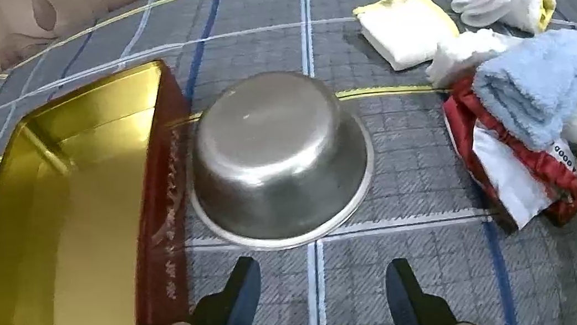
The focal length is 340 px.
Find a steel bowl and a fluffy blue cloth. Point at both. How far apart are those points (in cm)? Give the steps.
Steel bowl: at (282, 162), depth ≈ 17.9 cm
Fluffy blue cloth: at (538, 82), depth ≈ 16.4 cm
Gap in the image plane ≈ 15.5 cm
Depth gap = 17.9 - 16.4 = 1.5 cm
Distance = sqrt(gap in the image plane^2 + depth gap^2) = sqrt(15.5^2 + 1.5^2) = 15.6 cm
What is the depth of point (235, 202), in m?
0.185
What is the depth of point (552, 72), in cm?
17.0
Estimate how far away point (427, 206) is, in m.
0.197
